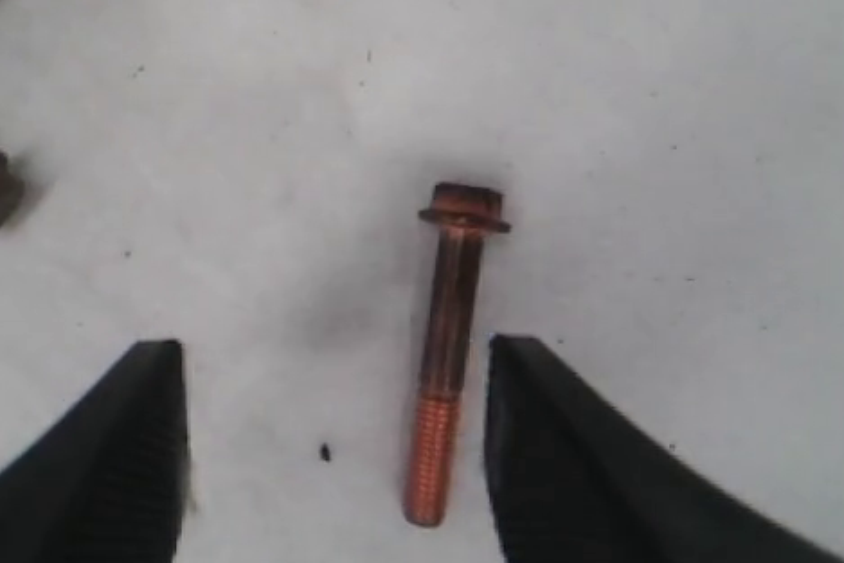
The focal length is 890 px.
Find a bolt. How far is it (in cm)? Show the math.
Pixel: (454, 344)
Edges: (447, 498), (466, 186)
Apparent size = sqrt((466 - 447)^2 + (498 - 186)^2) = 313 px
Physical size ≈ 6.9 cm
Depth = focal length * physical size / apparent size = 890 * 6.9 / 313 = 19.6 cm
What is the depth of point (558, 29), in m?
0.209
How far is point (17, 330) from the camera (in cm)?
19.5
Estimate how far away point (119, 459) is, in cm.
8.7
